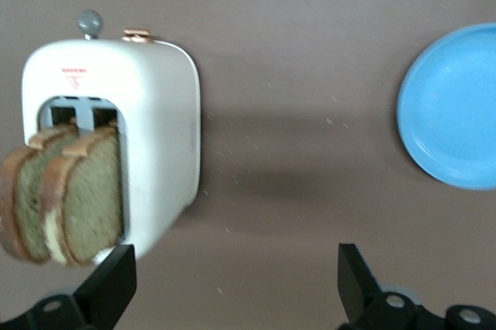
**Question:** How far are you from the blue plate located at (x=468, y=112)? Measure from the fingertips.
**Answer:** Looks like 38 centimetres.

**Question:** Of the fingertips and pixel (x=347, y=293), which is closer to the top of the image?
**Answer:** The fingertips are closer to the top edge than pixel (x=347, y=293).

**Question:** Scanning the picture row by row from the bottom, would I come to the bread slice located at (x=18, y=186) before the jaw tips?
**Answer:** No.

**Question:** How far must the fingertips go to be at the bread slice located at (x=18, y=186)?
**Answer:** Around 20 centimetres, I'd say.

